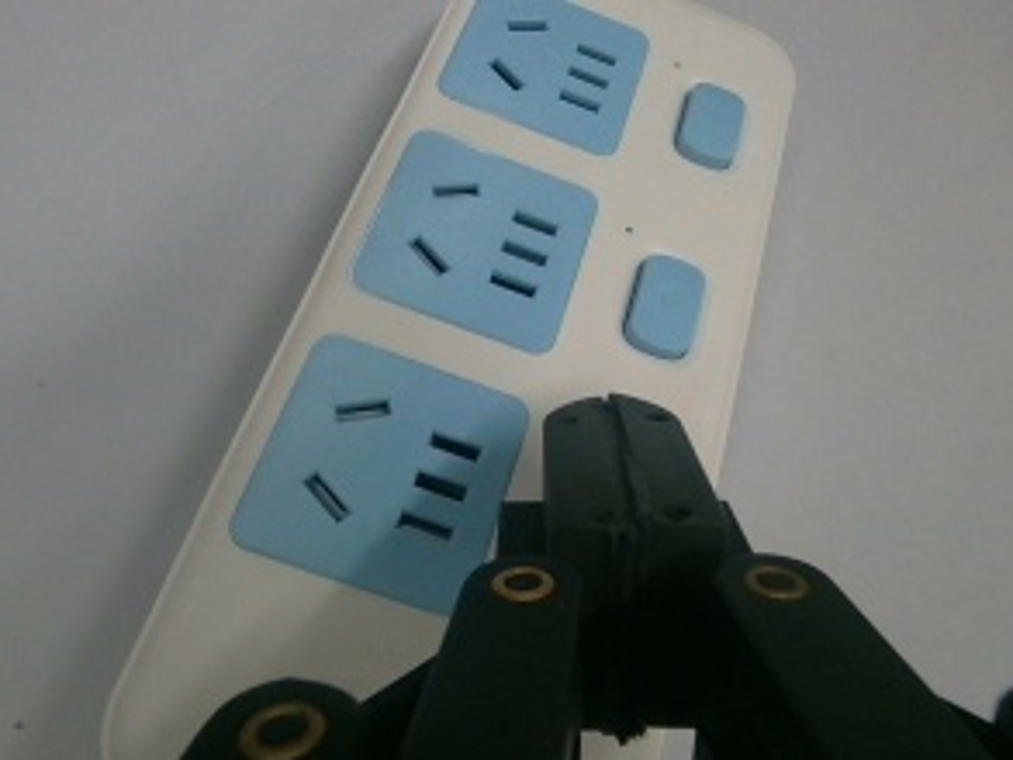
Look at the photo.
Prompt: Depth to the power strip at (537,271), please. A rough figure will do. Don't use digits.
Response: twelve centimetres

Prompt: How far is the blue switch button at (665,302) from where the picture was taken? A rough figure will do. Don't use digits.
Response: thirteen centimetres

